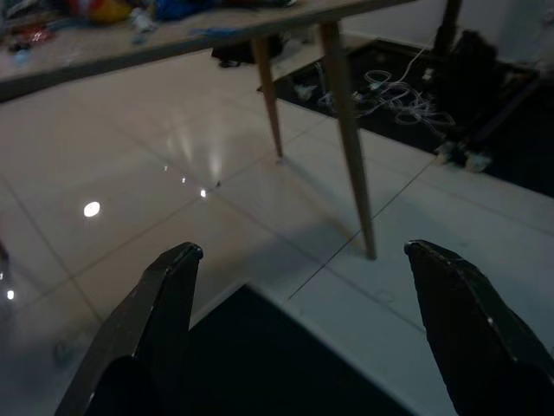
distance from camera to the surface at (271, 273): 99.2 cm.
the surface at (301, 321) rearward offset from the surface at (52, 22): 32.5 cm.
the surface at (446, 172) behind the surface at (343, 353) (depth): 48.2 cm.
